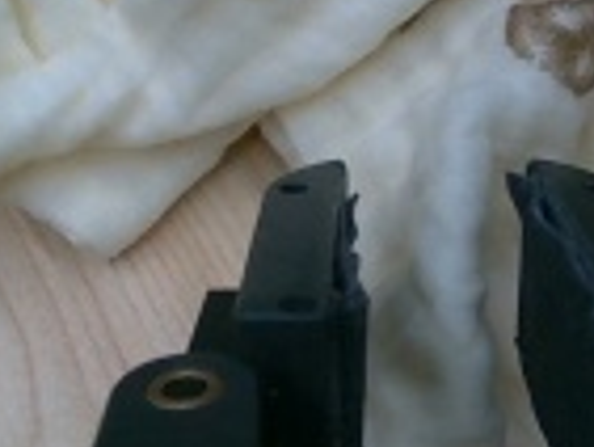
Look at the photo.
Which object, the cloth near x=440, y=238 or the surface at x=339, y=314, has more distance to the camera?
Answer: the cloth near x=440, y=238
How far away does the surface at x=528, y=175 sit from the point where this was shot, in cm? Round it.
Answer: 9 centimetres
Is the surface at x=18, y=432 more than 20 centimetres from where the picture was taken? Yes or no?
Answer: no
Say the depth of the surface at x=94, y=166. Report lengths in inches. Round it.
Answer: 6 inches
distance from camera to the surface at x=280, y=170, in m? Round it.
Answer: 0.15 metres
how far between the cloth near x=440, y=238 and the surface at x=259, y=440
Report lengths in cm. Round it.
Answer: 4 centimetres
